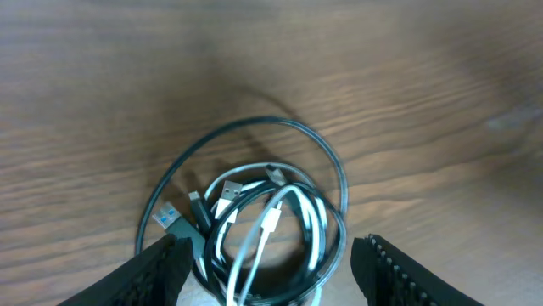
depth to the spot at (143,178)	19 centimeters
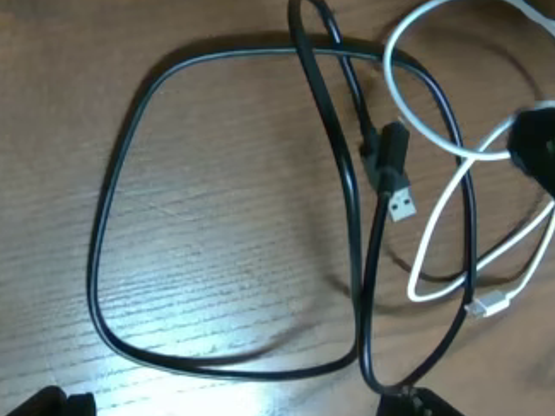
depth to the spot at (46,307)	23 centimeters
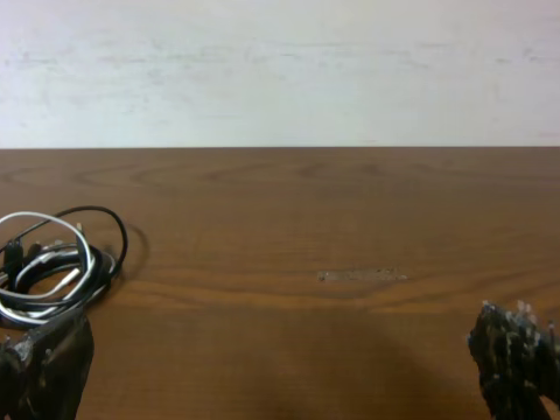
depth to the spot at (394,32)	52 centimeters
